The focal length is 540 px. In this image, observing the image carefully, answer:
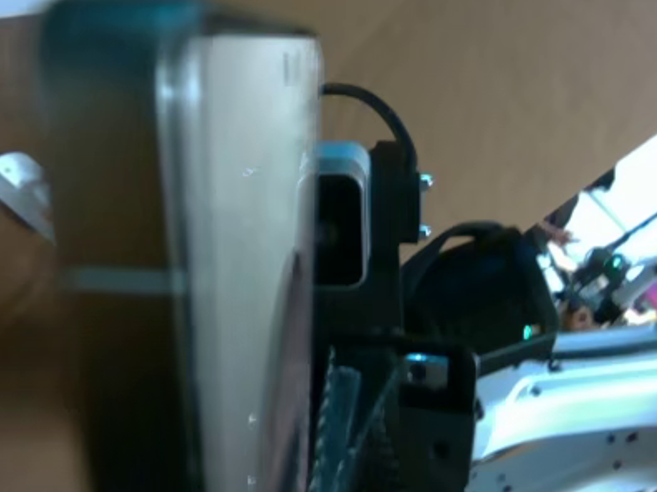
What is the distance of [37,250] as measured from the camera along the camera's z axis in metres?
0.554

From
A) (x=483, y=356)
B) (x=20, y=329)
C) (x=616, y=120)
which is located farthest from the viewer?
(x=616, y=120)

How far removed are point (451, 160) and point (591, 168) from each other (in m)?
0.213

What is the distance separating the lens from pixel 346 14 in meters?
0.837

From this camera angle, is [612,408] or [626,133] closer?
[612,408]

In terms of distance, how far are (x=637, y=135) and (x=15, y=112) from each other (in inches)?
34.56

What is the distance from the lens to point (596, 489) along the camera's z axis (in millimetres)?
399

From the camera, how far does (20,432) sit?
16.83 inches

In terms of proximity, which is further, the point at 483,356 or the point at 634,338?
the point at 634,338

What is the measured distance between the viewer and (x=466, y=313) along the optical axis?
0.243 metres

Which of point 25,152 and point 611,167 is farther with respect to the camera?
point 611,167

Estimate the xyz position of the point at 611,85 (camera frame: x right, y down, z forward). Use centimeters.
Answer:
(41.0, -23.4, 81.1)

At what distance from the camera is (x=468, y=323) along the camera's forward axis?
0.796ft

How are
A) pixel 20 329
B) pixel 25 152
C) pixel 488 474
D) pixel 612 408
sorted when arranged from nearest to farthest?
1. pixel 612 408
2. pixel 488 474
3. pixel 20 329
4. pixel 25 152

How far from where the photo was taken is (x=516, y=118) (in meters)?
0.855

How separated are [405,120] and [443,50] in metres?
0.119

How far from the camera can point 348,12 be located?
836mm

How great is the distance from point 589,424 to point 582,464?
0.088 metres

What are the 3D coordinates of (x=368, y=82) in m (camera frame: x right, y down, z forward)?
(0.062, -0.262, 0.874)

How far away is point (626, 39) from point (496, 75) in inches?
6.88

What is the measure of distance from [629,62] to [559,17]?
11.9cm

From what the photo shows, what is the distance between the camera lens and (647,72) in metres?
0.794

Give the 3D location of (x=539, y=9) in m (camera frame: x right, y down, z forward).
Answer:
(0.298, -0.336, 0.785)
